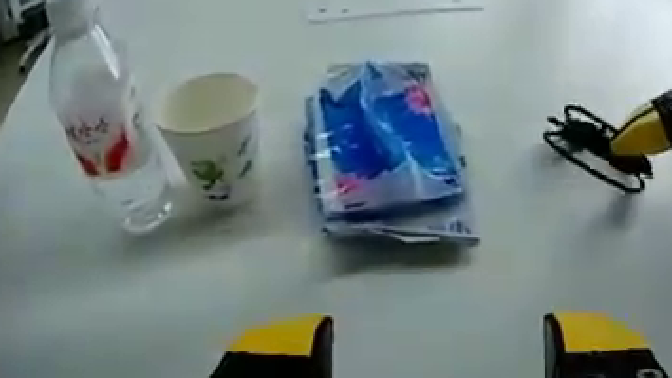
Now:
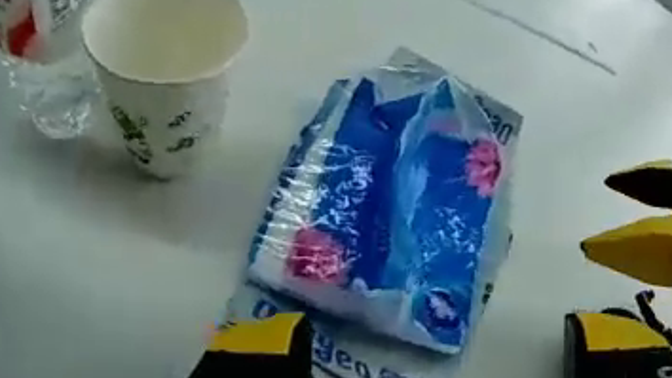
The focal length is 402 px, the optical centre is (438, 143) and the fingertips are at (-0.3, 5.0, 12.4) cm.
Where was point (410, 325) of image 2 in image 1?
[426, 188]
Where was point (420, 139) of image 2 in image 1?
[373, 102]
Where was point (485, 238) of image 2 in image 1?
[442, 135]
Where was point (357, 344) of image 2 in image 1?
[404, 219]
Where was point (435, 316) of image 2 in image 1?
[438, 181]
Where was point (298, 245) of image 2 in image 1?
[341, 184]
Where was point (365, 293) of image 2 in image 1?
[392, 187]
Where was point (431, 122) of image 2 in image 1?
[373, 90]
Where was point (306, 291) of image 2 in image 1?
[360, 202]
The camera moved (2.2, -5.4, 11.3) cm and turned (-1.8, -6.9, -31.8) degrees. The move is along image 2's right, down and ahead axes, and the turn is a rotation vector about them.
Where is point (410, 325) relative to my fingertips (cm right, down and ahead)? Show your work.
In image 1: (426, 188)
Lens distortion: too large to triangulate
Depth ≈ 15.0 cm
Right of the camera ≈ -1.1 cm
Down from the camera ≈ 7.3 cm
Offset = (right, down, depth) - fingertips = (-1.1, 7.3, 15.0) - (-0.3, 5.0, 12.4) = (-0.8, 2.3, 2.6) cm
Between the fingers? no
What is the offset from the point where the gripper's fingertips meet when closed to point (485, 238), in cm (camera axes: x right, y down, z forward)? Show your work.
In image 1: (442, 135)
Lens distortion: small
Corrected for the turn = (442, 135) rotated by (1.8, 6.9, 31.8) degrees = (495, 139)
Shift in y = 139 - 238 = -99 px
Pixels from centre = 139 - 143 = -4 px
Depth = (focal length × move down - pixels from centre × move ahead) / shift = (402 × (-5.4) - (-4) × 11.3) / (-99) = (-2170.8 - (-45.2)) / (-99) = -2125.6 / (-99) = 21.5 cm
Right of the camera ≈ 2.6 cm
Down from the camera ≈ 5.2 cm
Offset = (right, down, depth) - fingertips = (2.6, 5.2, 21.5) - (-0.3, 5.0, 12.4) = (2.9, 0.2, 9.1) cm
Between the fingers? no
